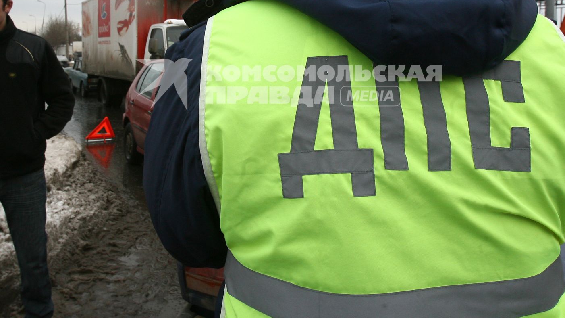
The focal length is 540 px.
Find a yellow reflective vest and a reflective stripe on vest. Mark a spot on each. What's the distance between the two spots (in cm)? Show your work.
Yellow reflective vest: pixel (390, 187), depth ≈ 84.8 cm
Reflective stripe on vest: pixel (394, 306), depth ≈ 81.9 cm
Offset across the image ≈ 17.5 cm
Depth offset = 84.8 - 81.9 = 2.9 cm
Straight-line distance = √(offset across the image² + depth offset²) = √(17.5² + 2.9²) = 17.7 cm
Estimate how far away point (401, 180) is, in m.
0.849
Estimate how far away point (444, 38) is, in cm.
84.7
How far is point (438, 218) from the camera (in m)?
0.855
